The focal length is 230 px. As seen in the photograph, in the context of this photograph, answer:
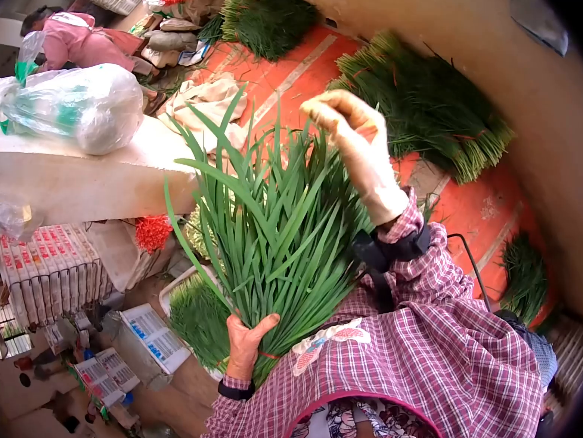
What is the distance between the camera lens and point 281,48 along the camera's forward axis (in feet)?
3.816

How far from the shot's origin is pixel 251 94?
1.331 metres

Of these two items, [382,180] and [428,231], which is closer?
[382,180]

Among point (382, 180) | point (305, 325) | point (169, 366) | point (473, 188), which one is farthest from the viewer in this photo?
point (169, 366)

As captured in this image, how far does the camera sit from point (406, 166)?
1126 mm

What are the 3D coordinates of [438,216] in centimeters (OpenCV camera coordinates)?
(81.7, -1.9, 108.2)

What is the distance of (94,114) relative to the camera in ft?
1.178

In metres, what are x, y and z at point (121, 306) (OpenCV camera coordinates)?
(-1.848, 0.964, 1.865)

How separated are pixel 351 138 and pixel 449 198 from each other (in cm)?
124.8

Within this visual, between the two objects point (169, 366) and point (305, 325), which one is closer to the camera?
point (305, 325)

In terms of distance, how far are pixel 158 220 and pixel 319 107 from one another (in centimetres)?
97.9

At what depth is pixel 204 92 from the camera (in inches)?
47.54

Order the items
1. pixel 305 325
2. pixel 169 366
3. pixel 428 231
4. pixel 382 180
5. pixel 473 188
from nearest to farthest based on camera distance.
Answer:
1. pixel 382 180
2. pixel 428 231
3. pixel 305 325
4. pixel 473 188
5. pixel 169 366

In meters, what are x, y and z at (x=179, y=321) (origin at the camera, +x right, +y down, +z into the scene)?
(-0.616, 0.577, 1.075)

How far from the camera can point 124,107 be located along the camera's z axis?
471 millimetres

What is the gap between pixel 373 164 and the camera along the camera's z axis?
0.208 metres

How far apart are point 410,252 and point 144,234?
97.9 cm

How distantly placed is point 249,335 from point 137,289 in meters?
1.927

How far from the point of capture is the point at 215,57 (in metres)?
1.351

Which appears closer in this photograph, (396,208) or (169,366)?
(396,208)

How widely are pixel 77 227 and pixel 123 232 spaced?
0.536 meters

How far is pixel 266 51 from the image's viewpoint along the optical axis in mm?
1196

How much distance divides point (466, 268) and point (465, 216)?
32.1 cm
